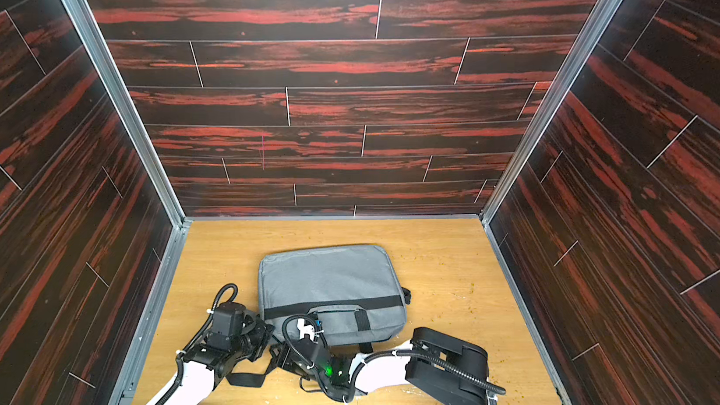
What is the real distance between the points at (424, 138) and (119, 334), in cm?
106.2
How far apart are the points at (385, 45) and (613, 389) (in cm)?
95.5
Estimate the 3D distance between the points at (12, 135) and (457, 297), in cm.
113.9
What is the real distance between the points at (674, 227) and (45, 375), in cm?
125.7
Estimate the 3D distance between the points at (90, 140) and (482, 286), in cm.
118.4
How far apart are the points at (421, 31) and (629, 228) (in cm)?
63.2
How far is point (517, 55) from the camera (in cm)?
81.0
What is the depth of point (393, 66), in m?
0.822
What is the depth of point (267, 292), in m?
0.936
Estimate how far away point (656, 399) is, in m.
0.637
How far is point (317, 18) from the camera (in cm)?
74.2
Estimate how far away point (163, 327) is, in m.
0.967
